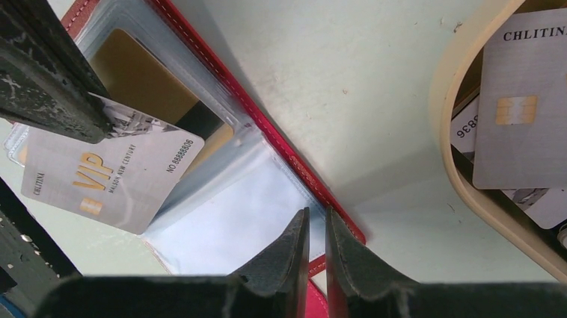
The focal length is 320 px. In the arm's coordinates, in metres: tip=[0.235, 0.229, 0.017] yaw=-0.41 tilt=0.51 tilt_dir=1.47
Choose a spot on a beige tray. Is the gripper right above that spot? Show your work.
Beige tray: at (448, 91)
Going straight down, the gripper lands at: (319, 208)
Offset right in the image ≈ 0.041 m
Offset up in the image ≈ 0.063 m
Image right, in the arm's axes = (cos(yaw), sin(yaw)) = (cos(-0.41), sin(-0.41)) = (0.917, -0.399)
Image up, in the arm's axes = (-sin(yaw), cos(yaw)) = (0.399, 0.917)
Move = offset right × image right + offset up × image up = 0.041 × (0.917, -0.399) + 0.063 × (0.399, 0.917) = (0.063, 0.041) m
Target = tip + move = (0.235, 0.229) + (0.063, 0.041) = (0.298, 0.270) m
Distance to move = √(0.063² + 0.041²) = 0.075 m
Lined up (within 0.02 m)? 0.075 ≥ 0.02, so no
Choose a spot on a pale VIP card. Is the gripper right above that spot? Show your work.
Pale VIP card: at (108, 179)
Going straight down, the gripper lands at: (319, 208)
Offset right in the image ≈ -0.086 m
Offset up in the image ≈ 0.020 m
Image right, in the arm's axes = (cos(yaw), sin(yaw)) = (cos(-0.41), sin(-0.41)) = (0.917, -0.399)
Image up, in the arm's axes = (-sin(yaw), cos(yaw)) = (0.399, 0.917)
Move = offset right × image right + offset up × image up = -0.086 × (0.917, -0.399) + 0.020 × (0.399, 0.917) = (-0.071, 0.053) m
Target = tip + move = (0.235, 0.229) + (-0.071, 0.053) = (0.164, 0.282) m
Distance to move = √((-0.071)² + 0.053²) = 0.089 m
Lined up (within 0.02 m)? 0.089 ≥ 0.02, so no
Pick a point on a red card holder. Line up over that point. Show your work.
Red card holder: at (91, 20)
Going straight down, the gripper lands at: (319, 208)
Offset right in the image ≈ -0.078 m
Offset up in the image ≈ 0.082 m
Image right, in the arm's axes = (cos(yaw), sin(yaw)) = (cos(-0.41), sin(-0.41)) = (0.917, -0.399)
Image up, in the arm's axes = (-sin(yaw), cos(yaw)) = (0.399, 0.917)
Move = offset right × image right + offset up × image up = -0.078 × (0.917, -0.399) + 0.082 × (0.399, 0.917) = (-0.039, 0.106) m
Target = tip + move = (0.235, 0.229) + (-0.039, 0.106) = (0.196, 0.335) m
Distance to move = √((-0.039)² + 0.106²) = 0.113 m
Lined up before the move (within 0.02 m)? 0.113 ≥ 0.02, so no
